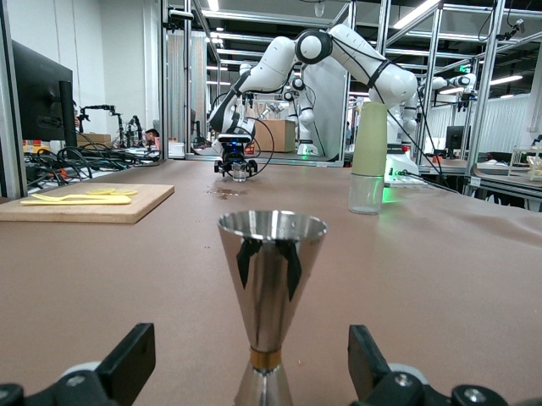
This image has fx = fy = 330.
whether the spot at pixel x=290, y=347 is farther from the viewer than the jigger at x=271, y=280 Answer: Yes
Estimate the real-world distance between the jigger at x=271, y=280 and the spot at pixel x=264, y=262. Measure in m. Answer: 0.009 metres
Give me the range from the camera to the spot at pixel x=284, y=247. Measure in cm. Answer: 12.7 centimetres
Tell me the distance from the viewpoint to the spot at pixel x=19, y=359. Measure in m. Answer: 0.214 metres
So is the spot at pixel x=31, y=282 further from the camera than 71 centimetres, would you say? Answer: No
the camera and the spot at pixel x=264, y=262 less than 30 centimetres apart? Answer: Yes
